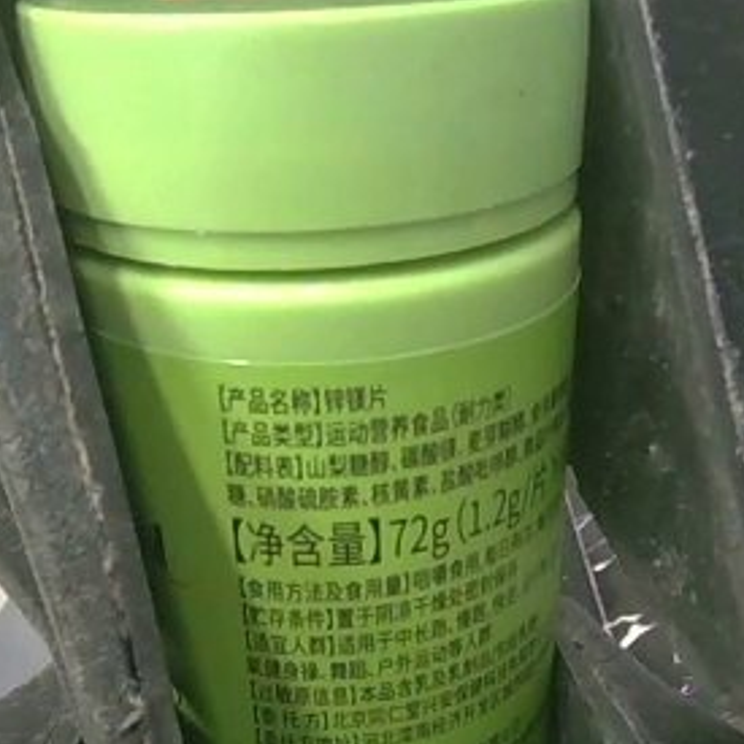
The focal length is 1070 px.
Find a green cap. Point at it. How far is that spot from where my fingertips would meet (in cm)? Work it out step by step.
Where the fingertips would meet: at (358, 620), depth ~ 14.9 cm
Green cap: at (358, 96), depth ~ 7.4 cm
Ahead = object depth - fingertip depth = 7.4 - 14.9 = -7.5 cm
Right of the fingertips ~ 0.1 cm
Down from the fingertips ~ -4.6 cm
Total distance = sqrt(ahead**2 + right**2 + down**2) = sqrt((-7.5)**2 + 0.1**2 + (-4.6)**2) = 8.8 cm
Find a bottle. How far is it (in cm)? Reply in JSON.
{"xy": [317, 158], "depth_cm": 7.5}
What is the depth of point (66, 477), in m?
0.079
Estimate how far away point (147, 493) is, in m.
0.090
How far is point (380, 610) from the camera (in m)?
0.093
